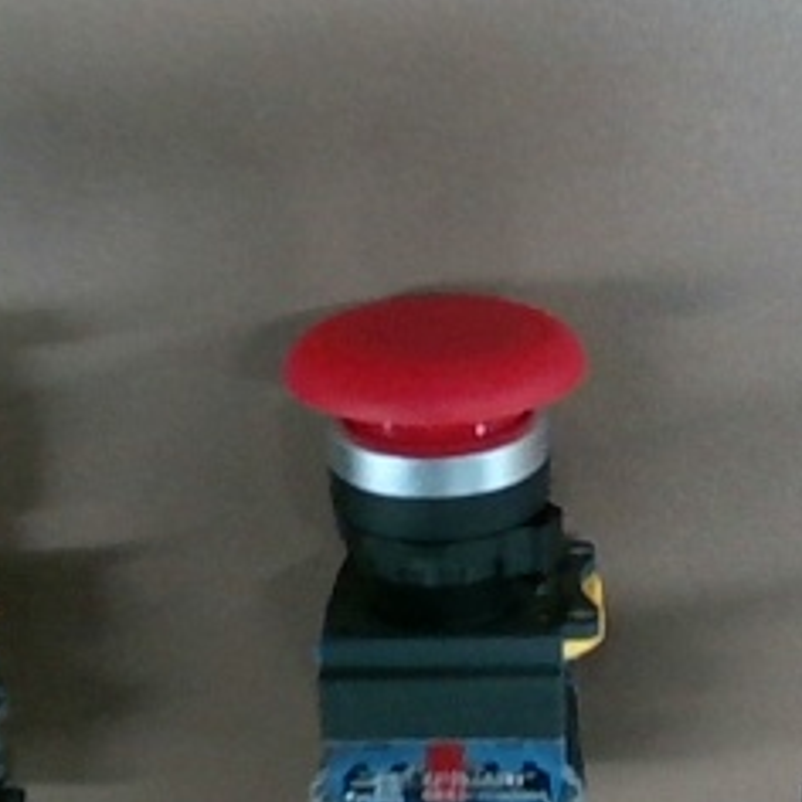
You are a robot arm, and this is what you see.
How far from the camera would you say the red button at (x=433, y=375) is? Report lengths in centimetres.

Approx. 16.5 centimetres.

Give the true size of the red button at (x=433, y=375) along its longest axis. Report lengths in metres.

Approx. 0.038 metres.

